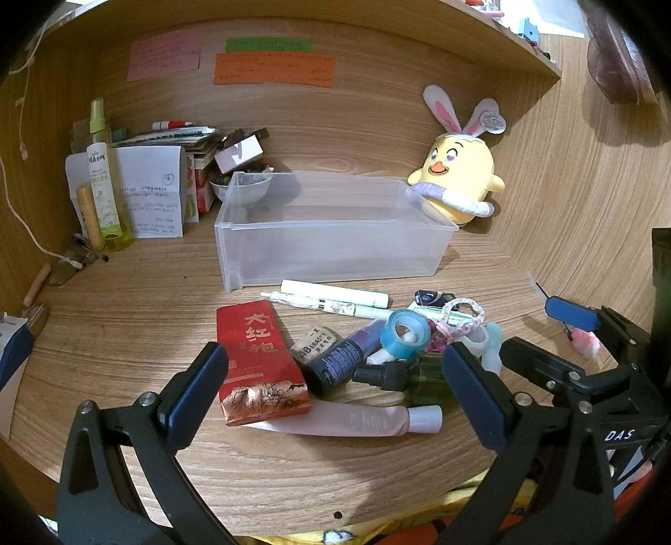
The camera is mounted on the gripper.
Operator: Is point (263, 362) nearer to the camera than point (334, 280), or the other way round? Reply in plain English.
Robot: Point (263, 362) is nearer the lens.
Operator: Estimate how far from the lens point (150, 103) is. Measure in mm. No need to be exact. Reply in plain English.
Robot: Estimated at 293 millimeters.
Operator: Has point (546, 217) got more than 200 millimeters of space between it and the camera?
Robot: Yes
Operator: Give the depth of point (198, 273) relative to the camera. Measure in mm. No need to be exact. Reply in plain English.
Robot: 265 millimeters, roughly.
